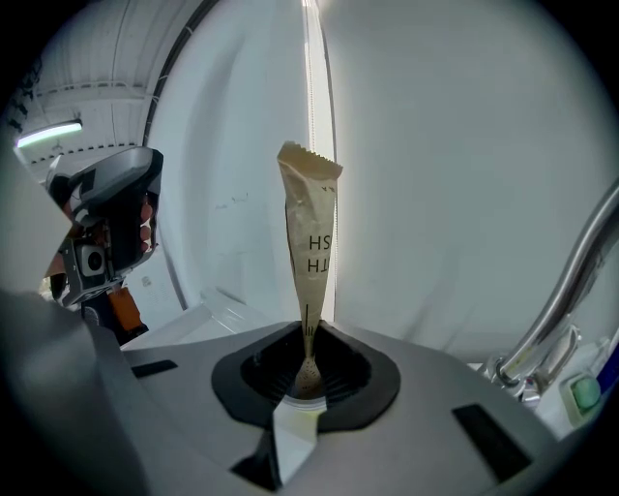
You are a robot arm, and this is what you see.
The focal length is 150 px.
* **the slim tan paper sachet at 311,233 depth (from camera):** 8 centimeters
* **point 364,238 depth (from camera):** 28 centimeters
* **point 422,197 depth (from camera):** 21 centimeters
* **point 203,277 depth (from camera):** 38 centimeters
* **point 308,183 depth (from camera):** 7 centimeters
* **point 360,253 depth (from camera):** 29 centimeters
